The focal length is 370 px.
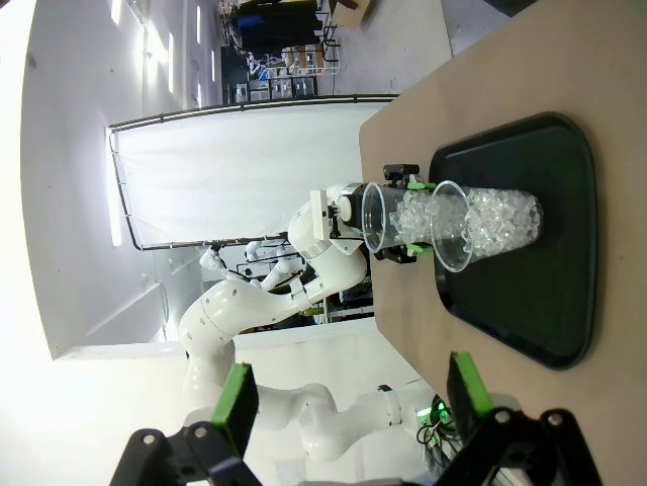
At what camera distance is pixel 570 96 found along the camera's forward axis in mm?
279

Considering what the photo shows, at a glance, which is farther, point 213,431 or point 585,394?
point 585,394

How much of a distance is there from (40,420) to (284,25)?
3793 mm

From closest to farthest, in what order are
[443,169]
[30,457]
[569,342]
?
[569,342] < [443,169] < [30,457]

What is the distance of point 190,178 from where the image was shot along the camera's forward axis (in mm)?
2096

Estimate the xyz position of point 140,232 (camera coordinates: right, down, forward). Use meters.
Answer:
(-1.142, -0.144, 2.201)

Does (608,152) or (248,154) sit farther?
(248,154)

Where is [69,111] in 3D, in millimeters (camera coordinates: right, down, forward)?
(-1792, -1033, 2108)

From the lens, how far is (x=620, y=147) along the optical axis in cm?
23.0

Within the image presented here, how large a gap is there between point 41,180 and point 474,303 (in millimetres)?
2381

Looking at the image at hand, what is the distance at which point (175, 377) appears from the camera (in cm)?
116.4

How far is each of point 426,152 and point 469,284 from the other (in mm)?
293

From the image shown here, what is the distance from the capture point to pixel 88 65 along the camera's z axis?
7.577 feet

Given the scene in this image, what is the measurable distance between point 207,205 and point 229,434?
2186mm

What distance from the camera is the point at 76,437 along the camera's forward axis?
3.847 ft

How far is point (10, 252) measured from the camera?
1386 mm

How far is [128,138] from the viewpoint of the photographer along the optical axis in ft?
6.539

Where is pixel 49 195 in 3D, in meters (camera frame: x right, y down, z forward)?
(-1.684, -0.369, 1.875)

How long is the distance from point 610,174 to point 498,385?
1.269ft

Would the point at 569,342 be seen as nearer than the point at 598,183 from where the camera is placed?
No

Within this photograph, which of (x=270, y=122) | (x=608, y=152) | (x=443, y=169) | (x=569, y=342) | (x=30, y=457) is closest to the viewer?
(x=608, y=152)

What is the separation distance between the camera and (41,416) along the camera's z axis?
1164 millimetres

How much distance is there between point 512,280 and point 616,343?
205mm
